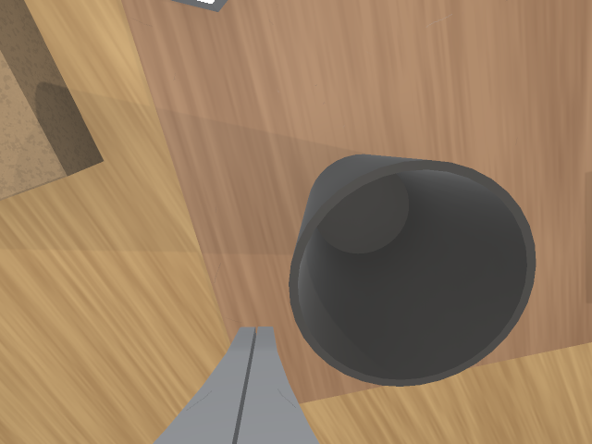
the cup at (409, 268) z-depth: 20.3 centimetres
pixel (419, 368) z-depth: 15.3 centimetres
pixel (45, 442) z-depth: 26.8 centimetres
